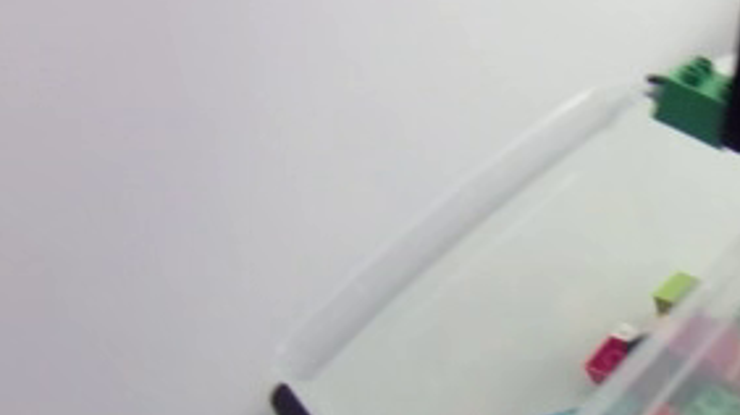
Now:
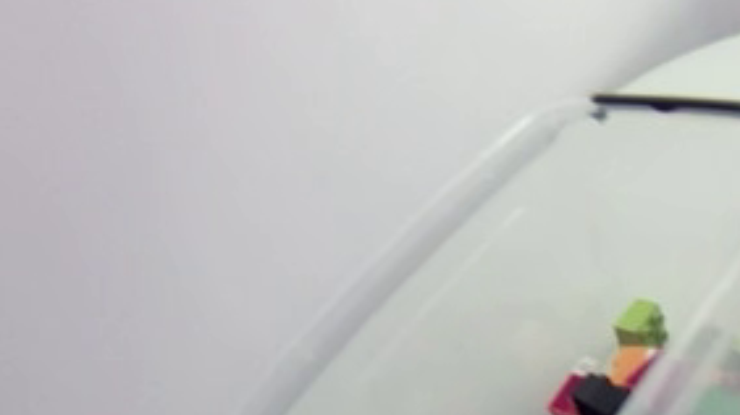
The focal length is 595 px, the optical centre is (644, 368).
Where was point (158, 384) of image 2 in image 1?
[215, 317]
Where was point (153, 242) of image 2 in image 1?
[222, 184]
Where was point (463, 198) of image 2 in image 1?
[520, 162]
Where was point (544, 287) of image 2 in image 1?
[591, 253]
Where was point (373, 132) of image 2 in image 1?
[442, 97]
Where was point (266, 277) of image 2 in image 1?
[328, 225]
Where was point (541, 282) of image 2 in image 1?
[589, 248]
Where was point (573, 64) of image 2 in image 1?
[641, 46]
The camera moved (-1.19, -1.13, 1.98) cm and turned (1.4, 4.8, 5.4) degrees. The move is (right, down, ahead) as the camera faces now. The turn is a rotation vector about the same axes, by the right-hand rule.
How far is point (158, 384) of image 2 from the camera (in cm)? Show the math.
Match in image 1: (215, 317)
Lens distortion: too large to triangulate
Estimated depth ~ 39.6 cm
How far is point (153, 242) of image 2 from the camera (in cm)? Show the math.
Match in image 1: (222, 184)
Lens distortion: too large to triangulate
Estimated depth ~ 36.3 cm
